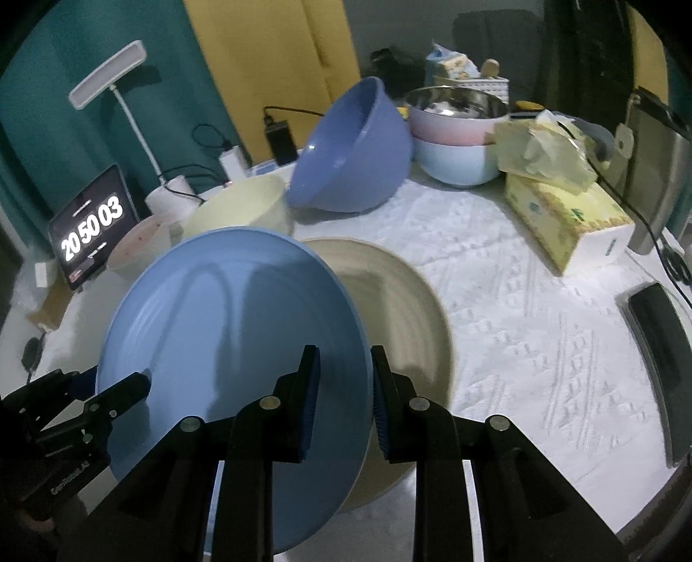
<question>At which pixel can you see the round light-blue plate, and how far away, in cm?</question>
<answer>(234, 346), 14.5cm</answer>
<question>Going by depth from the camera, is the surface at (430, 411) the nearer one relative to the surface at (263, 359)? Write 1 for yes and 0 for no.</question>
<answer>1</answer>
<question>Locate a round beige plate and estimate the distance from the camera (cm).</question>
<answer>(402, 311), 17.4cm</answer>
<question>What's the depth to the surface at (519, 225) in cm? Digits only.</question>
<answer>21.4</answer>
